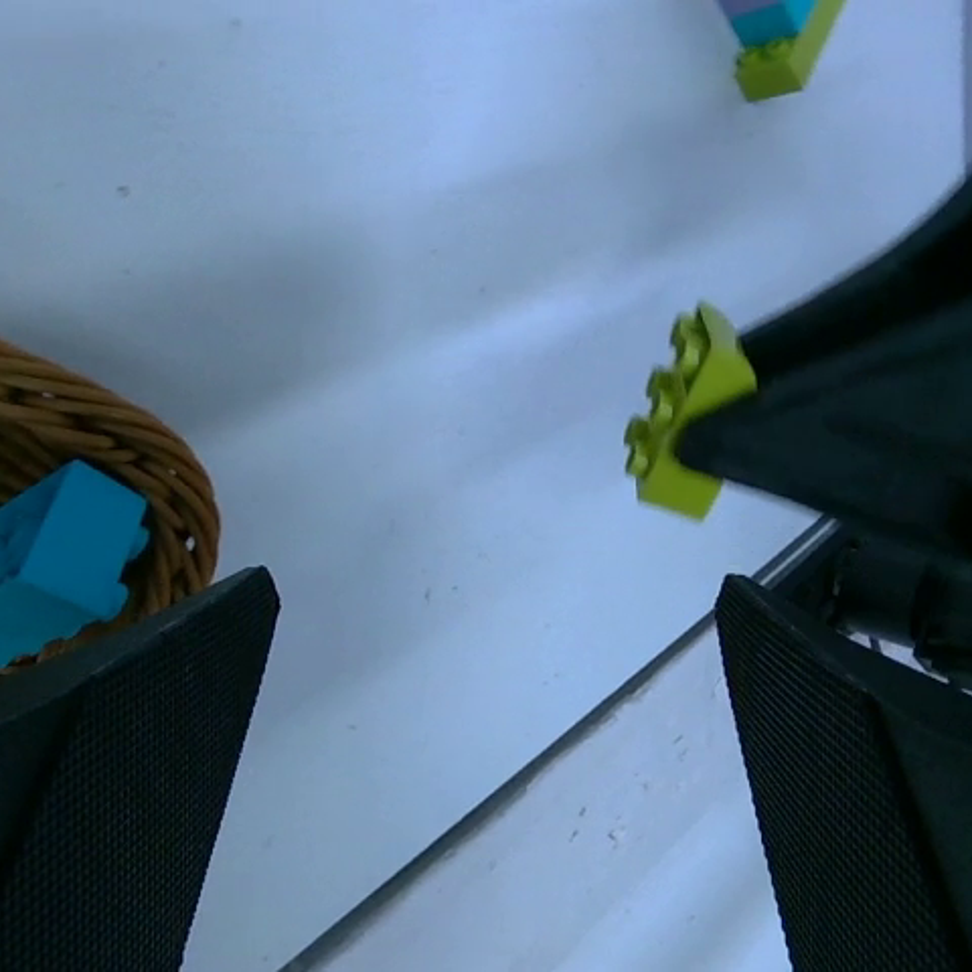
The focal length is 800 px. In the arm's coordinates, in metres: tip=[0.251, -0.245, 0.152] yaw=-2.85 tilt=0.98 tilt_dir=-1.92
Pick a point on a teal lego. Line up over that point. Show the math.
Teal lego: at (21, 574)
Where the gripper would land: (211, 490)
Gap right in the picture ≈ -0.066 m
Gap up in the picture ≈ -0.001 m
Picture right, in the arm's axes = (cos(yaw), sin(yaw)) = (cos(-2.85), sin(-2.85)) = (-0.958, -0.287)
Picture up, in the arm's axes = (-sin(yaw), cos(yaw)) = (0.287, -0.958)
Move = gap right * picture right + gap up * picture up = -0.066 * (-0.958, -0.287) + (-0.001) * (0.287, -0.958) = (0.063, 0.020) m
Target = tip + move = (0.251, -0.245) + (0.063, 0.020) = (0.314, -0.225) m
Length of the move = sqrt(0.063^2 + 0.020^2) = 0.066 m
Lined up to begin with (within 0.02 m)? 0.066 >= 0.02, so no
